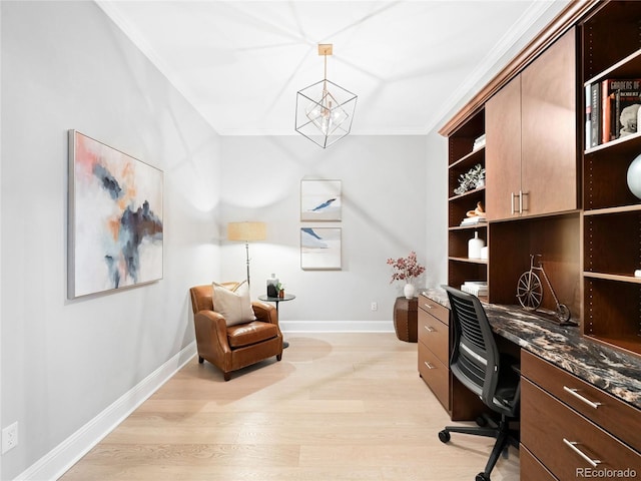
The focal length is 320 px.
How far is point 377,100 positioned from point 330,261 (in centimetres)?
213

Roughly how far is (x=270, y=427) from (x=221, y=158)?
3567 mm

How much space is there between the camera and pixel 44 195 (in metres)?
1.65

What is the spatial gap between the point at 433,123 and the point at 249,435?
4.01 meters

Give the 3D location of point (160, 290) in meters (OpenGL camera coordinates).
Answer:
(-1.43, -0.45, -2.86)

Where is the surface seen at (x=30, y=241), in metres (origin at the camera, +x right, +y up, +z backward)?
(-1.43, 0.00, -1.58)

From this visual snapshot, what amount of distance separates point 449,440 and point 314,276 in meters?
2.77

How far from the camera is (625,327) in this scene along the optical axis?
4.70ft

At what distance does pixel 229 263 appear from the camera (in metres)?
4.54

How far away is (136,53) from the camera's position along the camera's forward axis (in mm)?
2510

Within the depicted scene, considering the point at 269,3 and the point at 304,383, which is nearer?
the point at 269,3

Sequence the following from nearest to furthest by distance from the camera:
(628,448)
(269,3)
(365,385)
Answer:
(628,448)
(269,3)
(365,385)

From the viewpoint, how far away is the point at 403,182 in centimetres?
454

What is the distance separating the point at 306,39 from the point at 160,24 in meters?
1.07

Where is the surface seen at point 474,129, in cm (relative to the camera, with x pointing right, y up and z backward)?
(139, 100, -289)

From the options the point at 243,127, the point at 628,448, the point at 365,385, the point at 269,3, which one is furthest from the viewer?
the point at 243,127

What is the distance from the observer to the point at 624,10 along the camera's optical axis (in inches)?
54.1

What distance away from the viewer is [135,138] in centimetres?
250

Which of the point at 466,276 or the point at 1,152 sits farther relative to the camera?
the point at 466,276

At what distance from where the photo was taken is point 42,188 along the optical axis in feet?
5.39

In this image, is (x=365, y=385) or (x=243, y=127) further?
(x=243, y=127)

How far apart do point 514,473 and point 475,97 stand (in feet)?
8.03

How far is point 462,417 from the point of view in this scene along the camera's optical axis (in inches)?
88.4
